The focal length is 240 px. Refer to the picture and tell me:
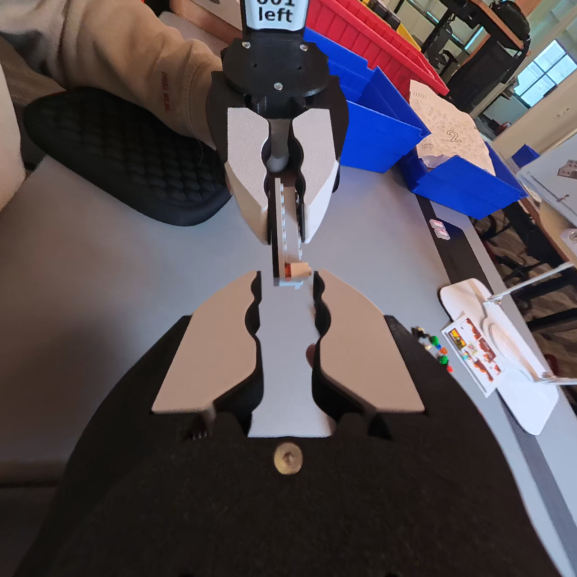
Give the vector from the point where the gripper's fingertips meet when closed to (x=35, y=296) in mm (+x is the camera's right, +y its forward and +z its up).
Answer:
(-176, 24, -14)

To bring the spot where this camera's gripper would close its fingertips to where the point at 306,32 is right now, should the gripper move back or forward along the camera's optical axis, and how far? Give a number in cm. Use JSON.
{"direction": "forward", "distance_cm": 26.7}

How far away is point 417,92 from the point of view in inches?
21.50

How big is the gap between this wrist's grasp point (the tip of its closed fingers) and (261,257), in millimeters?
133

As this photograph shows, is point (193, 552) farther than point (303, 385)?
No

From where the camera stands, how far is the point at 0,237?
6.93 inches

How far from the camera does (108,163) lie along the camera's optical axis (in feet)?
0.723

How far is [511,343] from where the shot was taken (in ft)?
1.290

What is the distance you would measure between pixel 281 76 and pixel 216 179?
13.5cm

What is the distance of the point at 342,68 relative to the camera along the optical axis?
0.484m

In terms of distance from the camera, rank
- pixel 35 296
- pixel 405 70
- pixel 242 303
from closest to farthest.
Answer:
pixel 242 303
pixel 35 296
pixel 405 70

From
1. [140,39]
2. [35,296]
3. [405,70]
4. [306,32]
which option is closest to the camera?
[35,296]

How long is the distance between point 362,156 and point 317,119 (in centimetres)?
33.6

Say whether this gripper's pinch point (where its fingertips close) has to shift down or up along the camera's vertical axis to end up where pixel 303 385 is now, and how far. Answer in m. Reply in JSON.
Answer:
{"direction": "down", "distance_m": 0.097}

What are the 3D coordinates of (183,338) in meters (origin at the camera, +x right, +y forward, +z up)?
(-0.036, 0.083, -0.017)

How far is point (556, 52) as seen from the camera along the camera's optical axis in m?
4.005

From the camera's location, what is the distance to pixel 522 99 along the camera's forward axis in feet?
14.617

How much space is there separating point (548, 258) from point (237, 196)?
77.15 inches

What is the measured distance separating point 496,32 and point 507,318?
3.280 metres

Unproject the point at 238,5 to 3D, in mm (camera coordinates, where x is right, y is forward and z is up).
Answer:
(-111, 541, 631)

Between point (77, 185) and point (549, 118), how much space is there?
5987mm

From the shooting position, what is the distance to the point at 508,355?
374mm

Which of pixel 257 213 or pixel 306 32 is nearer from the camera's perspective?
pixel 257 213

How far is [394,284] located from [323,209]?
0.248 meters

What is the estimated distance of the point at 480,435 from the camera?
0.188ft

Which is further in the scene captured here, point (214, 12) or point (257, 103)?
point (214, 12)

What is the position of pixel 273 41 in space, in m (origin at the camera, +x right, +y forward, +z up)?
(-0.011, 0.168, 0.172)
